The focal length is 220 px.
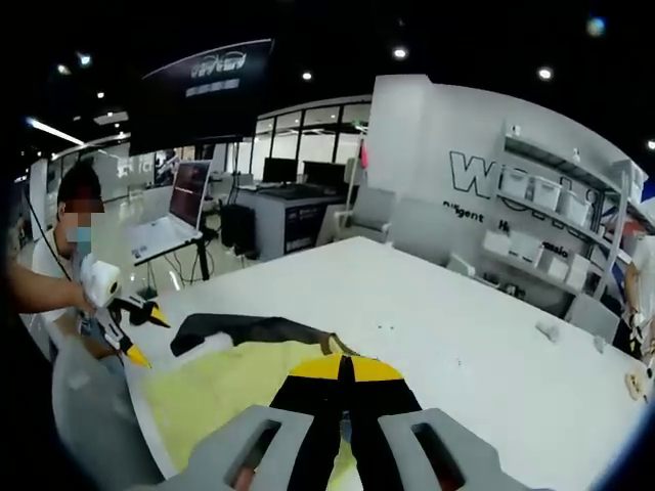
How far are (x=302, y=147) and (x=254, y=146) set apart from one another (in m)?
1.898

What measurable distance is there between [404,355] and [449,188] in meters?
2.411

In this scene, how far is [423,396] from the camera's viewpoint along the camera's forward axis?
0.339 meters

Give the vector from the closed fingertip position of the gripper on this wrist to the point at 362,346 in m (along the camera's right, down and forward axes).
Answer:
(0.042, 0.152, 0.337)

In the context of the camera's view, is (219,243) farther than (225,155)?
No

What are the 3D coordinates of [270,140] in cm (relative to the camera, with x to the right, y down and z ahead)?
(-169.9, -283.9, 461.0)

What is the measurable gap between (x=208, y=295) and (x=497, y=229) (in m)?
2.686

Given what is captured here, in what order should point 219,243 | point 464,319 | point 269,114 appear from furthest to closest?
point 269,114, point 219,243, point 464,319

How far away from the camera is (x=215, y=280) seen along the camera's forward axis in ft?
2.004

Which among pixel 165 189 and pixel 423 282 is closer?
pixel 423 282

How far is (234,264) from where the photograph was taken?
2.306 metres

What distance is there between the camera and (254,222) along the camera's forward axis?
251.8 cm

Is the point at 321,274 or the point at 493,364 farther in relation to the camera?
the point at 321,274

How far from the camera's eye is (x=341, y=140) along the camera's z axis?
3.529m

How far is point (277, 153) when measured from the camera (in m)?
4.529

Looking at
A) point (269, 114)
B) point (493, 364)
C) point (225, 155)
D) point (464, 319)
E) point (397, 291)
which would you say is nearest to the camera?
point (493, 364)

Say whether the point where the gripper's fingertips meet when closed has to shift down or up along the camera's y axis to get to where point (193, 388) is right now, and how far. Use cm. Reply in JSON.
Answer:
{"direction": "down", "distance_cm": 18.6}

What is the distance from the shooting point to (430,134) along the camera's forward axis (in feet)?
7.337

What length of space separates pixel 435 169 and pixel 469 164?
0.441 metres

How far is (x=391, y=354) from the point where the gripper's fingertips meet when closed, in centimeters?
37.6

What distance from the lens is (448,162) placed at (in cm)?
220.5

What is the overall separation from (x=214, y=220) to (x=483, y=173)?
4339mm

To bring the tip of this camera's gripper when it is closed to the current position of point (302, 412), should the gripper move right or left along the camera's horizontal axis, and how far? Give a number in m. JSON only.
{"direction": "left", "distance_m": 0.023}

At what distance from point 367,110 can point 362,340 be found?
3.767 metres

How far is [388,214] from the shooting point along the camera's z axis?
241.4 centimetres

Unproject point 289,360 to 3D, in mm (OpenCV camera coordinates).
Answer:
(-102, 212, 393)

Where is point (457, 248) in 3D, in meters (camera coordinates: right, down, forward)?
(1.428, -0.091, 2.341)
